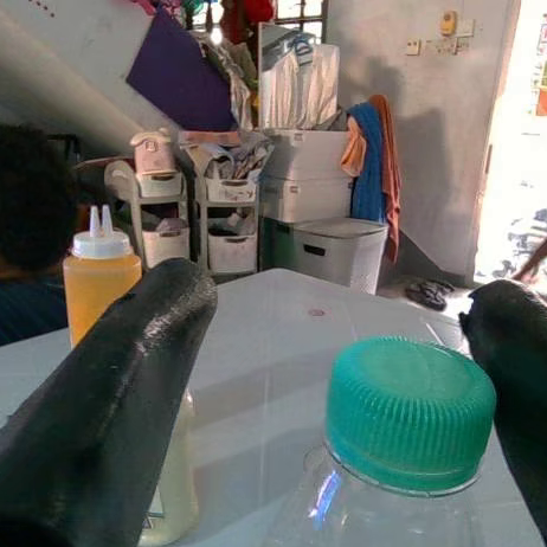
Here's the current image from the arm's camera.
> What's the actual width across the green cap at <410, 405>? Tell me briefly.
Probably around 1 inch.
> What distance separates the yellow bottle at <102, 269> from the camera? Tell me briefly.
13 inches.
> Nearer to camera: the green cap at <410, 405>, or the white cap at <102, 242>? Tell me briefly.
The green cap, it seems.
